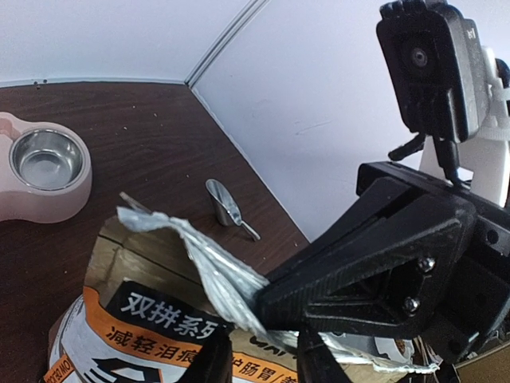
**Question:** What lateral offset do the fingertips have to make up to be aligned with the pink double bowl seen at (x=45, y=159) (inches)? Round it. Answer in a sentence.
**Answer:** Laterally, the pink double bowl seen at (x=45, y=159) lies away from the gripper tips by 13 inches left.

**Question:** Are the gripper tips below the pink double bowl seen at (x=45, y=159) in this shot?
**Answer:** Yes.

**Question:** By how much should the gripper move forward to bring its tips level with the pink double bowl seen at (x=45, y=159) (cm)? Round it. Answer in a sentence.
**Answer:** The fingertips would draw level with the pink double bowl seen at (x=45, y=159) after a forward move of 25 centimeters.

